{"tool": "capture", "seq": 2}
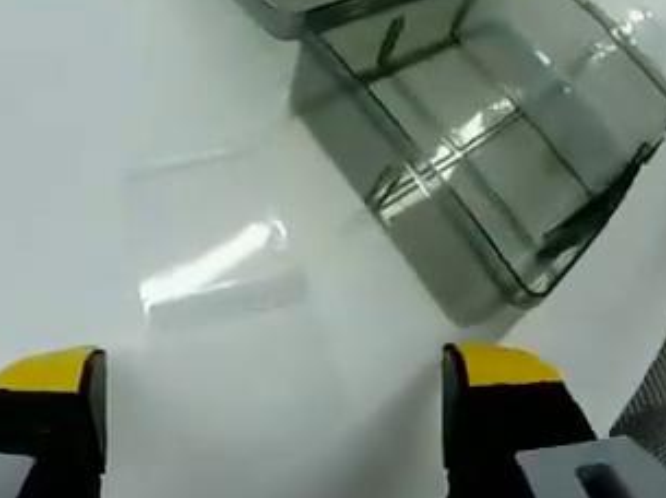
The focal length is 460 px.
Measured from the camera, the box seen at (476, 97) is 199 mm away.
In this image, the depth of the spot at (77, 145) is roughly 148 mm.
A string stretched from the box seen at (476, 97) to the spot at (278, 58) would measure 94 mm.
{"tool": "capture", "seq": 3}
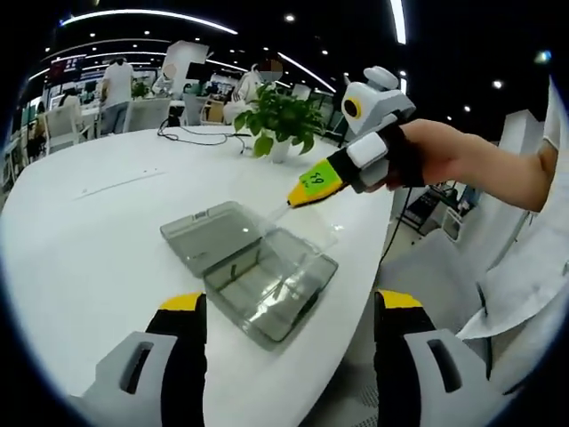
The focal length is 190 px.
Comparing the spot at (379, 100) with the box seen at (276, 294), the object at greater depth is the box seen at (276, 294).
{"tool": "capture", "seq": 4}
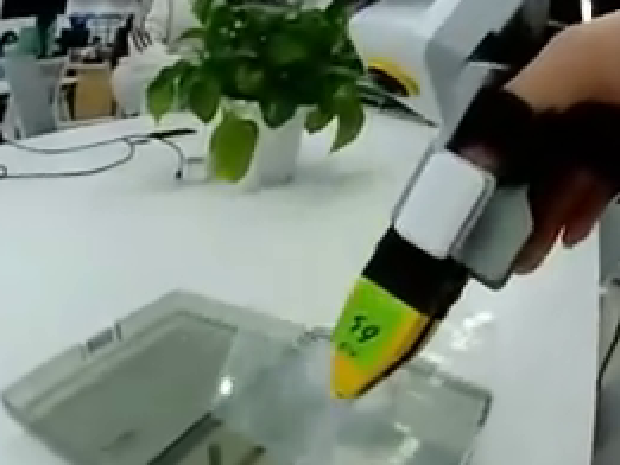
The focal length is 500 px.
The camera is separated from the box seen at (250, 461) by 248 mm.
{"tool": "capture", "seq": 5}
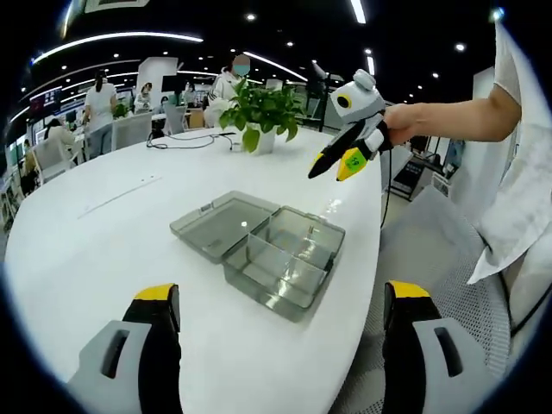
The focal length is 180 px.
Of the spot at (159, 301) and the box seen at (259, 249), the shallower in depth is the spot at (159, 301).
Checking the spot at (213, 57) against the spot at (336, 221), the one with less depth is the spot at (336, 221).
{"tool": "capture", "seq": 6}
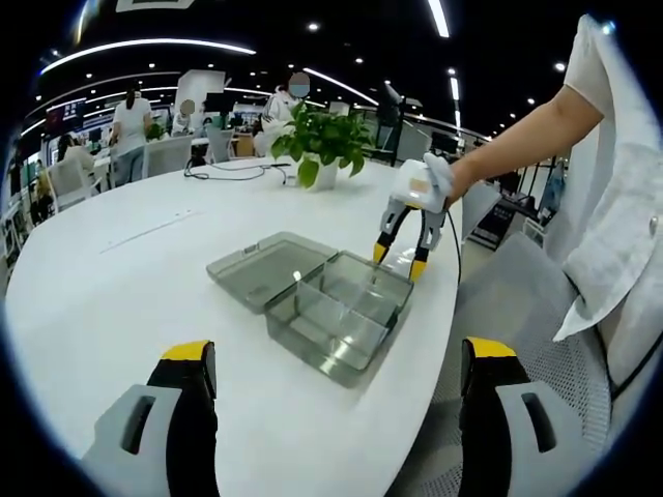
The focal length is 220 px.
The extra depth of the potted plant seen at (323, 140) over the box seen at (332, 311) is 389 mm.
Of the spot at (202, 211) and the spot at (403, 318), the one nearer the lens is the spot at (403, 318).
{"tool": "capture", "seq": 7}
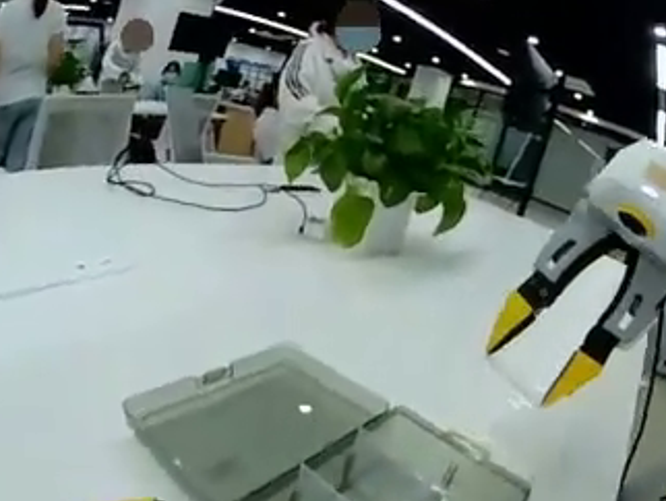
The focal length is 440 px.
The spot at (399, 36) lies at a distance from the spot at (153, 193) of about 5201 mm.
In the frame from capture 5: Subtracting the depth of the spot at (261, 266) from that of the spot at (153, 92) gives 2238 mm.
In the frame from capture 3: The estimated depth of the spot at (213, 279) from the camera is 210 mm.
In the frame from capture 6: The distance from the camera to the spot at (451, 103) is 3652 mm.
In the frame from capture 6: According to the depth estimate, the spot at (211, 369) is 78 mm from the camera.
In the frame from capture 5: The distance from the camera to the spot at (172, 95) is 2721 mm.
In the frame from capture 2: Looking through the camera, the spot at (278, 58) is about 183 mm away.
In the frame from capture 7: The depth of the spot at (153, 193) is 835 mm.
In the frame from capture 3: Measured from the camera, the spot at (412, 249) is 318 mm away.
